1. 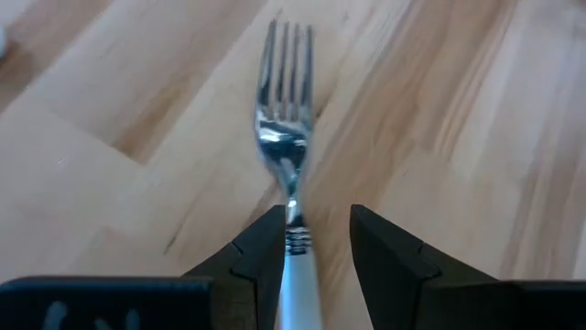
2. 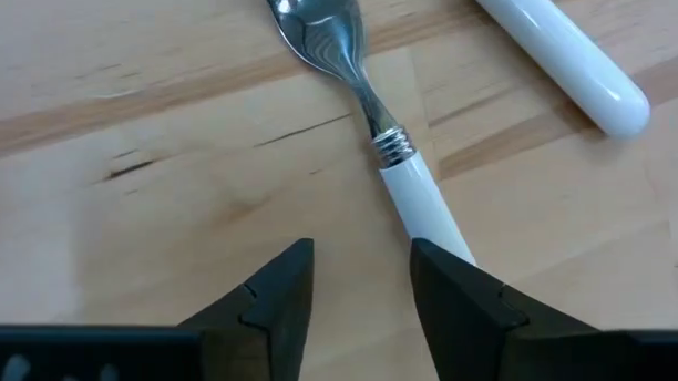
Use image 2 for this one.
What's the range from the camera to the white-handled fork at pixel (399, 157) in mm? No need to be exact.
101
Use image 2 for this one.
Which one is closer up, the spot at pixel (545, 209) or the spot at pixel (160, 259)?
spot at pixel (160, 259)
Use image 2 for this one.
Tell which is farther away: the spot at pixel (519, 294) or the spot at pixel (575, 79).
spot at pixel (575, 79)
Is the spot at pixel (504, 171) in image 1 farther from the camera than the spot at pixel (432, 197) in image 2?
Yes
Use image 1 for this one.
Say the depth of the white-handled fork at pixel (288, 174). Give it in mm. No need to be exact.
115
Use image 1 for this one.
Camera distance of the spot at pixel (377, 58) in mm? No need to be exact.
139
